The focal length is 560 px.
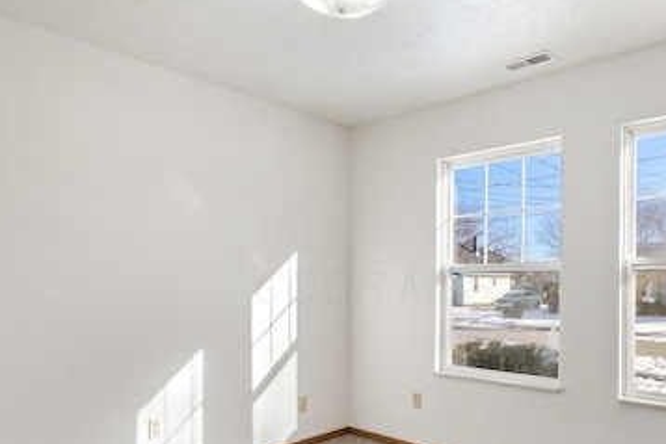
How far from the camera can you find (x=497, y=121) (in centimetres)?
367

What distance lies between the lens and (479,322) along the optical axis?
149 inches

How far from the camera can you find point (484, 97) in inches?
148

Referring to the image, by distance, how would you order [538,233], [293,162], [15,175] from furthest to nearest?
[293,162] > [538,233] > [15,175]

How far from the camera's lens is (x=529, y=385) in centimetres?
331

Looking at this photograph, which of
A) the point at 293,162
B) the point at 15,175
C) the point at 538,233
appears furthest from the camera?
the point at 293,162

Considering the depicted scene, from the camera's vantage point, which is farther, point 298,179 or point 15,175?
point 298,179

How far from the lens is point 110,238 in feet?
10.4

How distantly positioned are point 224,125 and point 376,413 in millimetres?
2377

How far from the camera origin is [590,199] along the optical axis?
3.16 m

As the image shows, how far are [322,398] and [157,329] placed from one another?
1498 mm

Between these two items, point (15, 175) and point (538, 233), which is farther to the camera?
point (538, 233)

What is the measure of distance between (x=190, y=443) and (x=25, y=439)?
0.94 metres

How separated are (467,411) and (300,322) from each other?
4.46 ft

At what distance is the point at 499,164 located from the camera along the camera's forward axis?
3.78 metres

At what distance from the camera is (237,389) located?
3.68 meters

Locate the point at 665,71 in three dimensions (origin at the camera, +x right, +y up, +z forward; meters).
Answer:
(1.74, 0.78, 2.93)

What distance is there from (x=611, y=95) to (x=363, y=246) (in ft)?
6.72

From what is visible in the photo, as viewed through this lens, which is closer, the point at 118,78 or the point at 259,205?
the point at 118,78

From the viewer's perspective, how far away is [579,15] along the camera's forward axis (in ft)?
8.90

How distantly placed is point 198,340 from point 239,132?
4.56 ft

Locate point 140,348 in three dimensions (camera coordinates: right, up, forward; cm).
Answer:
(-109, -73, 324)

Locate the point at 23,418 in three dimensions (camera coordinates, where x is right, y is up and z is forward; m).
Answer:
(-1.50, -0.97, 2.77)
